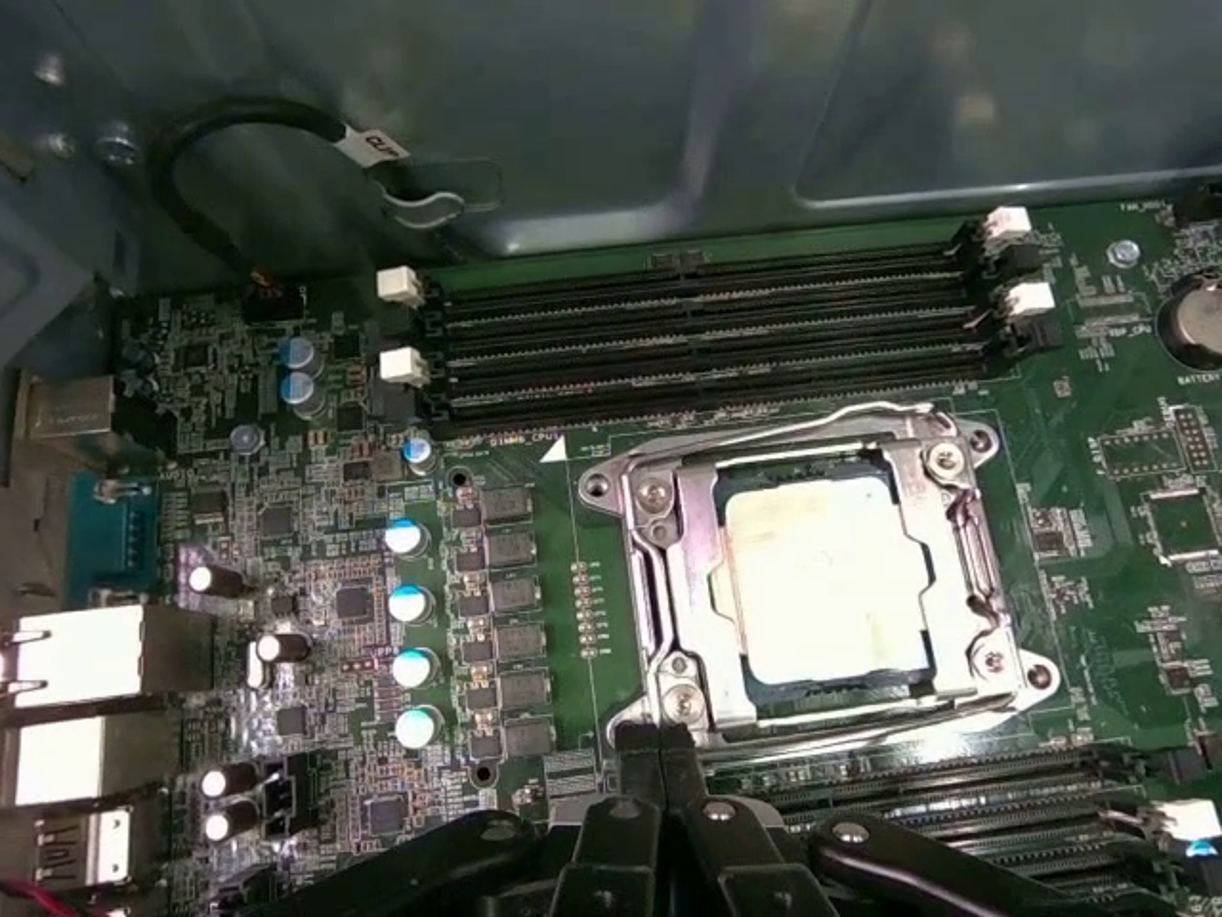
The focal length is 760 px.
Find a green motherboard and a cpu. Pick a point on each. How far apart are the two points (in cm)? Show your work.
Green motherboard: at (1125, 574), depth ≈ 17.7 cm
Cpu: at (825, 570), depth ≈ 16.8 cm
Offset across the image ≈ 7.4 cm
Depth offset = 17.7 − 16.8 = 0.9 cm
Straight-line distance = √(offset across the image² + depth offset²) = √(7.4² + 0.9²) = 7.5 cm
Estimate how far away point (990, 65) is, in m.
0.15
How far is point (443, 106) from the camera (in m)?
0.15
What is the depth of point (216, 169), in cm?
15.0
